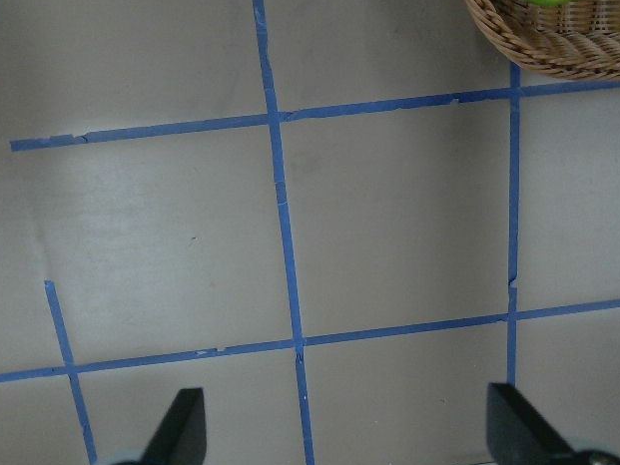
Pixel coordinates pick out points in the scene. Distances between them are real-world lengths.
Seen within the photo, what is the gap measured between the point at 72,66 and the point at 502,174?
42.4 centimetres

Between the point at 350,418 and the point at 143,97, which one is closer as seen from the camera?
the point at 143,97

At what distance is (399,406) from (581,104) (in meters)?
0.373

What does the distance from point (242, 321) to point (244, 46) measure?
0.902 ft

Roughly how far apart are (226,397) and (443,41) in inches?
16.97

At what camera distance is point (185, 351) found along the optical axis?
499 millimetres

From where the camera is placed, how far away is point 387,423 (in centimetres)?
53.8

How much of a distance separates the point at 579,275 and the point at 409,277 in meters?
0.188

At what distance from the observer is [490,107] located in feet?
1.481

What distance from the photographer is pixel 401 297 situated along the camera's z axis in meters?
0.498

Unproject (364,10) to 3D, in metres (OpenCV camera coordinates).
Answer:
(0.050, -0.203, 0.422)

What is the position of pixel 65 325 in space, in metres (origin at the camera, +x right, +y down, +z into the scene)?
(-0.255, 0.097, 0.484)

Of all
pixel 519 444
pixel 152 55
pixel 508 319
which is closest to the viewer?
pixel 519 444

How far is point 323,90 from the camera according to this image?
1.437 ft

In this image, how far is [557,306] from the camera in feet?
1.682

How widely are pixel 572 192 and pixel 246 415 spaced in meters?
0.426

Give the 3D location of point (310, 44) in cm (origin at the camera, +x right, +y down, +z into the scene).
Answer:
(0.1, -17.3, 42.7)

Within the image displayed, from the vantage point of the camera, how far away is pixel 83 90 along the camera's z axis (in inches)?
16.75

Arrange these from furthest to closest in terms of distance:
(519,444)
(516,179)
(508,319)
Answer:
1. (508,319)
2. (516,179)
3. (519,444)

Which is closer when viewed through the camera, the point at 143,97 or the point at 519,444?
the point at 519,444

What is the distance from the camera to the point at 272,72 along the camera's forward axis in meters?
0.431

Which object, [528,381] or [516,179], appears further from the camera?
[528,381]

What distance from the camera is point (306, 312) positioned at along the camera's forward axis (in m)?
0.496
